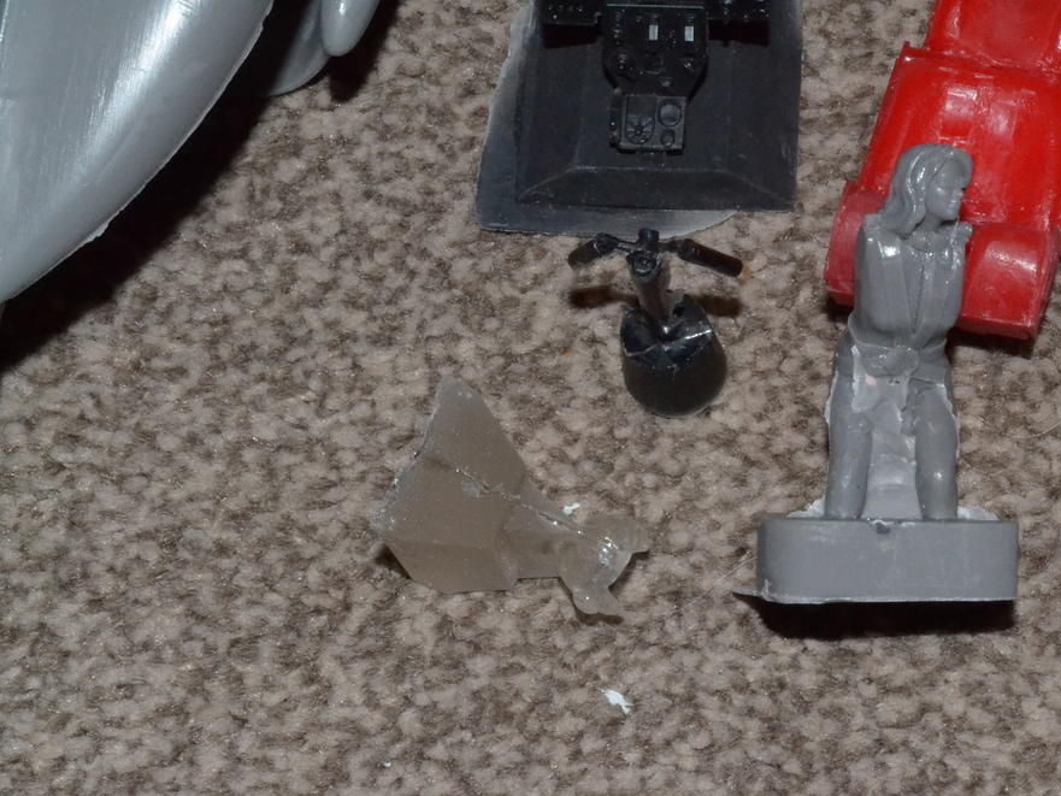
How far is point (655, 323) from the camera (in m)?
0.444
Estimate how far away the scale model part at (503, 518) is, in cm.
45.0
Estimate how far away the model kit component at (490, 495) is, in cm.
45.0
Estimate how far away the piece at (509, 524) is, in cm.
45.0
